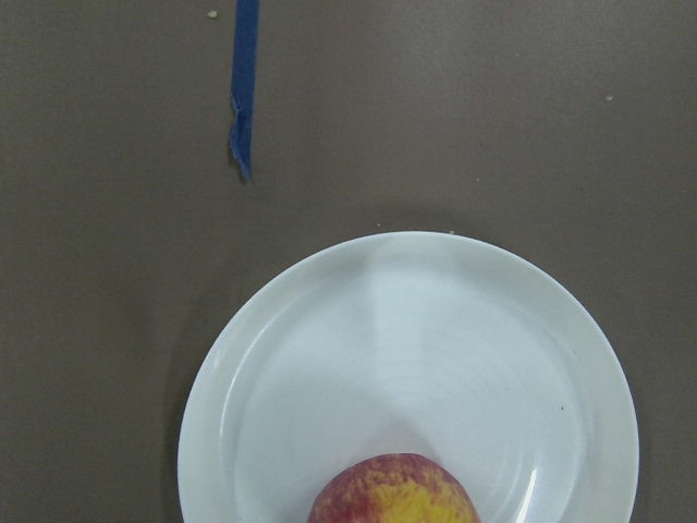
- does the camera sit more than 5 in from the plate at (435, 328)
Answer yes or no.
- yes
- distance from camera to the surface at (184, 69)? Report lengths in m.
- about 0.201 m
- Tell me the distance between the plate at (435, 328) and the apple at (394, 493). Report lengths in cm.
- about 6.3 cm
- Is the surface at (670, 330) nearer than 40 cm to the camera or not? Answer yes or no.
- yes
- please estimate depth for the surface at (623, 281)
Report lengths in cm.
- about 21.3 cm
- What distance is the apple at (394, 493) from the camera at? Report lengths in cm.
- about 17.8 cm
